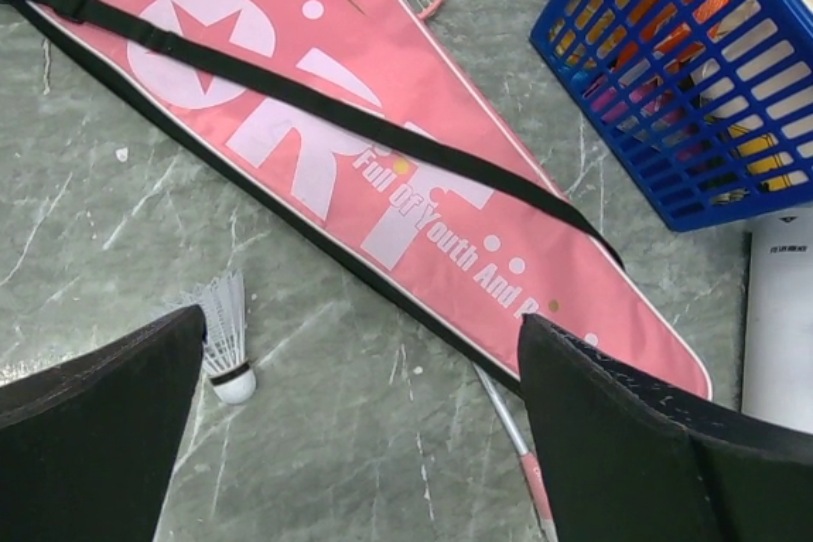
lateral move to align with the shuttlecock at column 221, row 299 - 10.3 centimeters left
the shuttlecock at column 221, row 299 distance from viewpoint - 37.1 centimeters
